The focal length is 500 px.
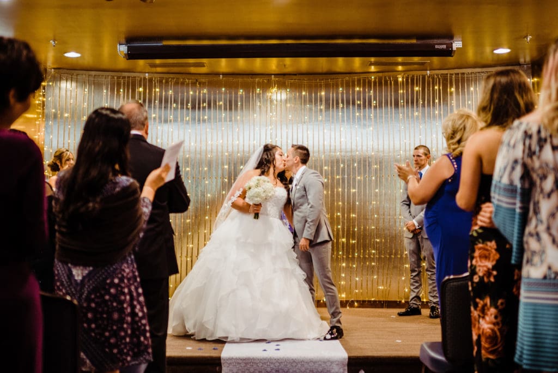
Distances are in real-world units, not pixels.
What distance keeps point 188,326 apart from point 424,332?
7.52ft

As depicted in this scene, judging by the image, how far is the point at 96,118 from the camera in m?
2.32

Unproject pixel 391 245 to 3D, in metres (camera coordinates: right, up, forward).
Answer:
(1.54, -0.80, 6.89)

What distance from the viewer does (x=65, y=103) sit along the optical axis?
22.6ft

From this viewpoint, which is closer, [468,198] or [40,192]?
[40,192]

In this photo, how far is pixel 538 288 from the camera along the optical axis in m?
1.62

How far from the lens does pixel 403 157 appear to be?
698cm

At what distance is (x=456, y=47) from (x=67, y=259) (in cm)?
480

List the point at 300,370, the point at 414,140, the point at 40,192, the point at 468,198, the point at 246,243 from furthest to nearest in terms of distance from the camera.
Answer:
the point at 414,140
the point at 246,243
the point at 300,370
the point at 468,198
the point at 40,192

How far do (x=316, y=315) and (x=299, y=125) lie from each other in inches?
121

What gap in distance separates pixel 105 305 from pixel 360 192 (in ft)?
16.7

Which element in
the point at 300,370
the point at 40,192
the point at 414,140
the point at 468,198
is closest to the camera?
the point at 40,192

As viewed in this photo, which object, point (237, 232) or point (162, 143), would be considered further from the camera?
point (162, 143)

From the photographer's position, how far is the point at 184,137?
23.1 feet

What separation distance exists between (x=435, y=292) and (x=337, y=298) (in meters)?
1.67

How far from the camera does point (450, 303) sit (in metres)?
2.30

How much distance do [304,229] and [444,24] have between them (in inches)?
99.4

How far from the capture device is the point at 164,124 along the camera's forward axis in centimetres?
704

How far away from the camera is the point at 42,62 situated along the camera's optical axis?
6508mm

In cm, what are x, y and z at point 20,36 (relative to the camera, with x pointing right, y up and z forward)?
(-280, 162, 546)

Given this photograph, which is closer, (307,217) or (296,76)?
(307,217)

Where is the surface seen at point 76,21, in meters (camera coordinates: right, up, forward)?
(-2.01, 1.63, 4.99)

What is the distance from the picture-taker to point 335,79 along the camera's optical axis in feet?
23.1
